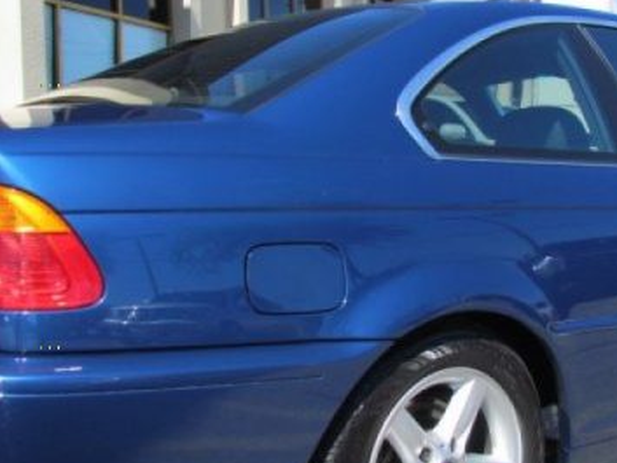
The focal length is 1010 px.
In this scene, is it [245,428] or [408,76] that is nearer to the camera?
[245,428]

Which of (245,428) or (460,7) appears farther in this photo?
(460,7)

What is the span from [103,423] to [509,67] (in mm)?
1609

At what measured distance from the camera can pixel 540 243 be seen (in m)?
2.64

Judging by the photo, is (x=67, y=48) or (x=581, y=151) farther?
(x=67, y=48)

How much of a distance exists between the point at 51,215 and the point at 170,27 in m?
9.08

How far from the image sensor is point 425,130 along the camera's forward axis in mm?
2590

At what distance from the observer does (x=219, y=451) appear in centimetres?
215

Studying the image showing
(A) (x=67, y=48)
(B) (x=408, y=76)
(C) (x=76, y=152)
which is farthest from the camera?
(A) (x=67, y=48)

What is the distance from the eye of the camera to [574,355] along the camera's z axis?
8.85 feet

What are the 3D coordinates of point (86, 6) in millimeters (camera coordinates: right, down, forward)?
(-2030, -2073, 9583)

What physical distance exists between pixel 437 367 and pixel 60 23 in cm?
750

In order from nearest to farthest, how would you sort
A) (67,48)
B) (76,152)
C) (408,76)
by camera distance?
(76,152)
(408,76)
(67,48)

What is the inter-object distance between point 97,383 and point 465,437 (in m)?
1.02

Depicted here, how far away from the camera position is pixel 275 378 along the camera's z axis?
2155mm

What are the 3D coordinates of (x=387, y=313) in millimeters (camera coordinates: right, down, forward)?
(181, 188, 2303)

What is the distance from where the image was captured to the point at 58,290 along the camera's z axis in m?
2.03

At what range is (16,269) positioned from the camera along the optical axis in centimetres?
204

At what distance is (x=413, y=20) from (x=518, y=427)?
3.81ft

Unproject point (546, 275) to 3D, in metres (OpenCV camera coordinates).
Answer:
(0.63, 0.12, 2.63)

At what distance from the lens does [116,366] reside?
80.0 inches

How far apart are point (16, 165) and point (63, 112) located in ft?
1.54

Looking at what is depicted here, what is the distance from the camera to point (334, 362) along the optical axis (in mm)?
2224
